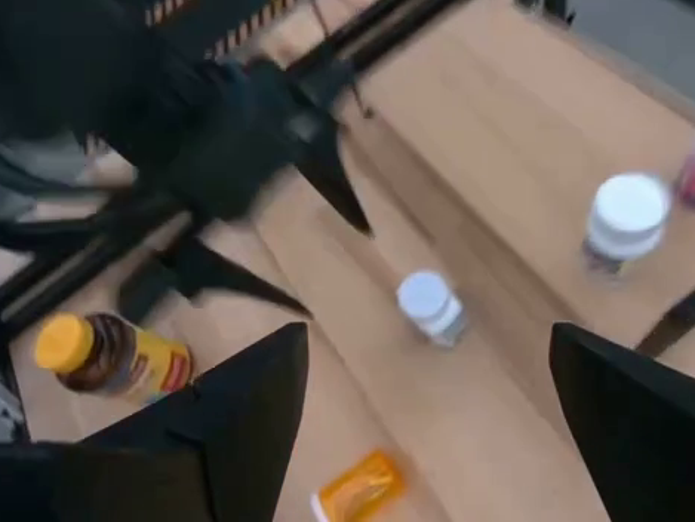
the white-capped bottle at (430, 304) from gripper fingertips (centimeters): 26.2
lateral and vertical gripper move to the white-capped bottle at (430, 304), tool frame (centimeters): right 2.1, down 10.7
